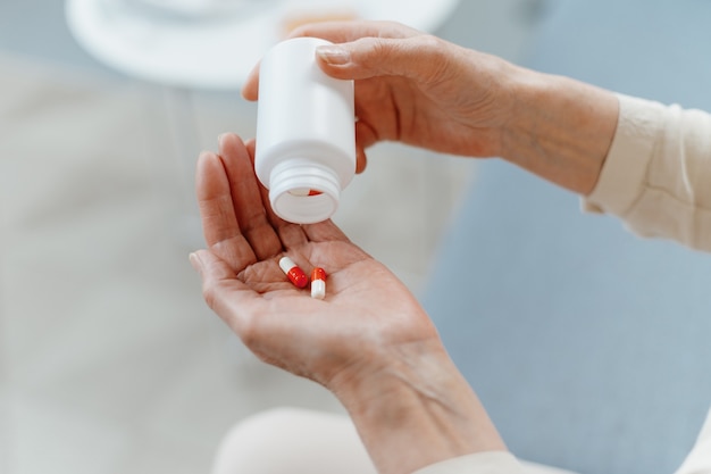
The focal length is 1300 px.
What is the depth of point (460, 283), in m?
0.934
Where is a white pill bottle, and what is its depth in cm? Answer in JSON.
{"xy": [302, 133], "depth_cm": 67.2}
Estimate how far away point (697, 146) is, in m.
0.800
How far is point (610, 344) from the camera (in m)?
0.864
